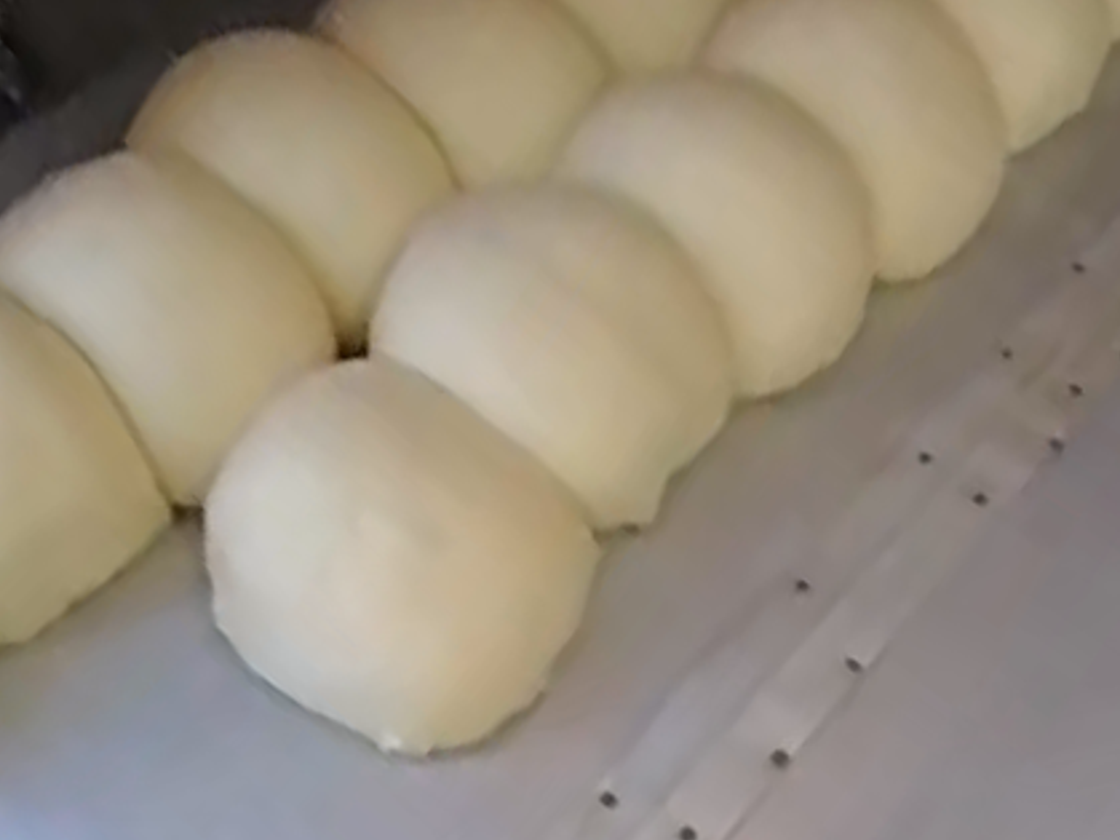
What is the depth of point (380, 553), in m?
0.55
